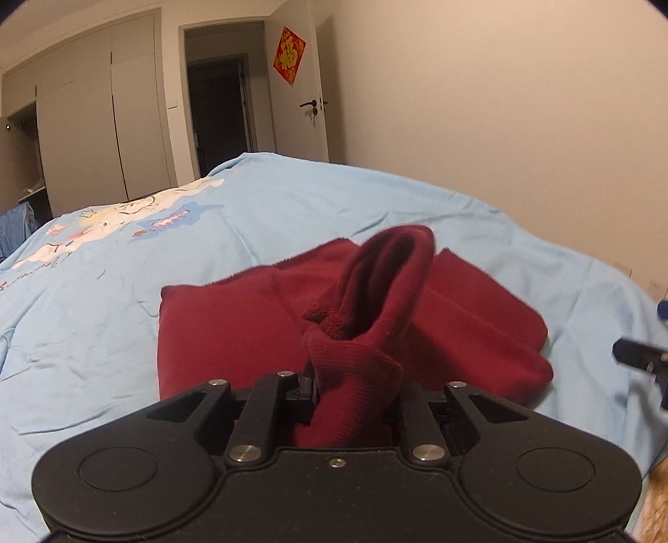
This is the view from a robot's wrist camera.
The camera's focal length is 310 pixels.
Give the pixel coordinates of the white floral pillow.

I can't tell, because I don't see any white floral pillow.

Give a pixel on the light blue bed cover, and its distance along the optical axis in metres.

(292,200), 0.66 meters

The spot at pixel (323,158) and the spot at pixel (287,51): distance? (Unit: metres)

Best guess: 1.05 meters.

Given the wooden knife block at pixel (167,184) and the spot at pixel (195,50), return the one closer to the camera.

I can't tell, because I don't see any wooden knife block.

